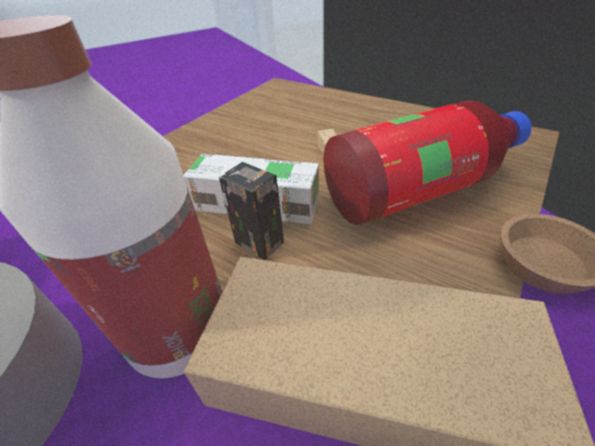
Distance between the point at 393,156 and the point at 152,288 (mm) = 167
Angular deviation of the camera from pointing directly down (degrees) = 48
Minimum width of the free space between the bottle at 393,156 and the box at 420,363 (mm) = 63
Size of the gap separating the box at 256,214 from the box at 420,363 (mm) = 32
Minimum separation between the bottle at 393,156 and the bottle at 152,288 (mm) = 108
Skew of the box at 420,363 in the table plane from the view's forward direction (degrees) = 74
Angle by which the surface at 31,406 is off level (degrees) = 90
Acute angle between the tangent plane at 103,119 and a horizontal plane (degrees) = 60
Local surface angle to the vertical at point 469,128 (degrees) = 56
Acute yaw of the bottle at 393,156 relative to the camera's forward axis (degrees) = 69
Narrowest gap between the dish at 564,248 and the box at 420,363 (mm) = 41
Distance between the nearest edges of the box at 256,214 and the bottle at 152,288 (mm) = 39
